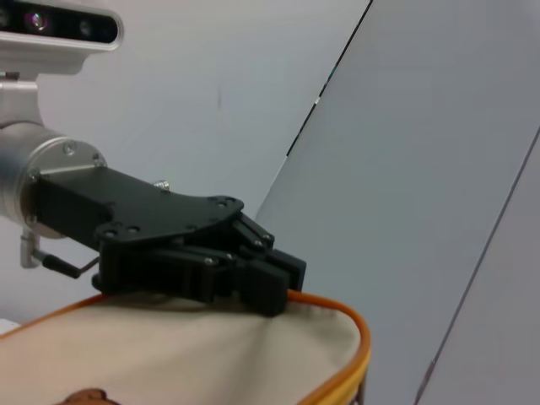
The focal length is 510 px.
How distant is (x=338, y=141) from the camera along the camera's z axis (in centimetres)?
82.5

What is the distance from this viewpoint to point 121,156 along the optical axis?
2.491ft

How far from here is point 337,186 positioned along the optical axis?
78.2cm

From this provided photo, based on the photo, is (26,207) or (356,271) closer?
(26,207)

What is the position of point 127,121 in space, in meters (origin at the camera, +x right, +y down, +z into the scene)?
(-0.217, -0.122, 0.754)

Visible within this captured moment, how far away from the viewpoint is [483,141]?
0.637 metres

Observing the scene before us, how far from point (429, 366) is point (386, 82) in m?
0.444

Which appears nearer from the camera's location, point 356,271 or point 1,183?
point 1,183

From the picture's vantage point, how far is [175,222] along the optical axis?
209 millimetres

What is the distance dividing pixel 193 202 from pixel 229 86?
62.9 cm

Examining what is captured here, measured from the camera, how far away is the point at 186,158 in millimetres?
814

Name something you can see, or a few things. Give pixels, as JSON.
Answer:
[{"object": "bag", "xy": [186, 354]}]

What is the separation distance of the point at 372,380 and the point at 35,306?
47.7cm

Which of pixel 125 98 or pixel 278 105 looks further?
pixel 278 105

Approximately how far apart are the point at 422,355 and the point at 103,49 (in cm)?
46.5

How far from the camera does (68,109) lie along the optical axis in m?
0.708

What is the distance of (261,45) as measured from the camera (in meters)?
0.844

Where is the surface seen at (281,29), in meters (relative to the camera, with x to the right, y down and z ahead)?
(0.009, -0.292, 0.858)
